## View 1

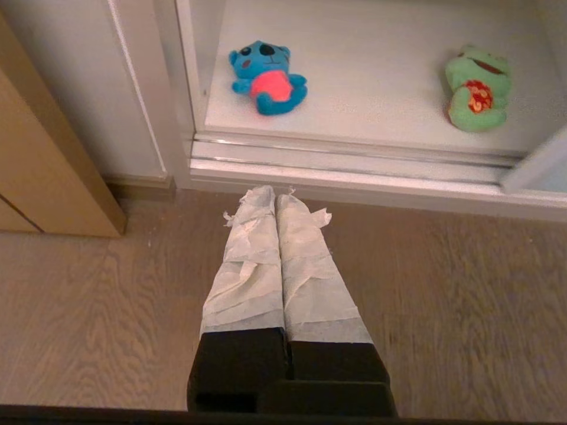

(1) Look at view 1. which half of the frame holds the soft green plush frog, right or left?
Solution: right
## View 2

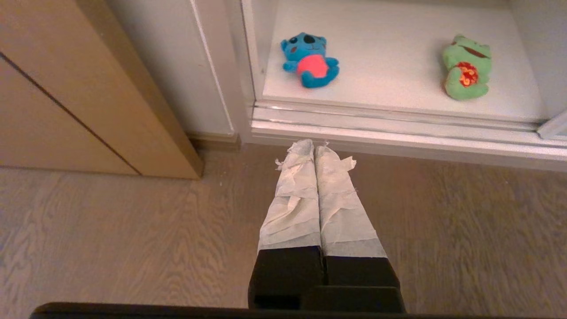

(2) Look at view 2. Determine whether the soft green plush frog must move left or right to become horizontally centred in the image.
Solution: left
